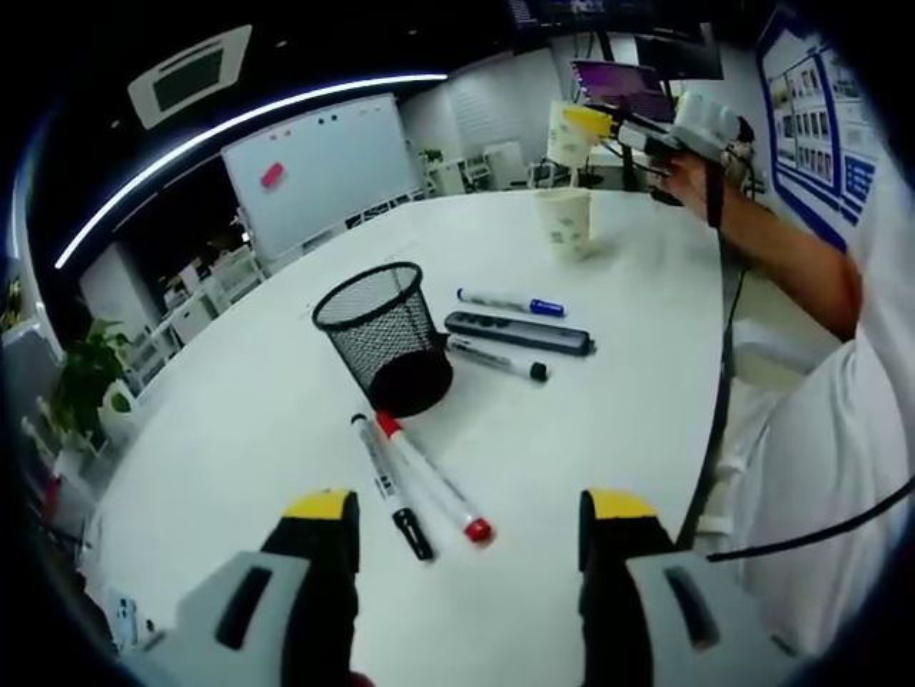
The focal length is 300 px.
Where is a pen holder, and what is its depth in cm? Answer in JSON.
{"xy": [376, 321], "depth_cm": 18.5}
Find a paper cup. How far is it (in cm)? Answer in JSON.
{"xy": [564, 208], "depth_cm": 32.5}
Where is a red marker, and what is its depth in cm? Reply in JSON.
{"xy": [452, 501], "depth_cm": 15.9}
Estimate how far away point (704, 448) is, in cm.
14.2
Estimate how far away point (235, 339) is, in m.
0.53
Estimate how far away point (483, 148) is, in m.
4.35
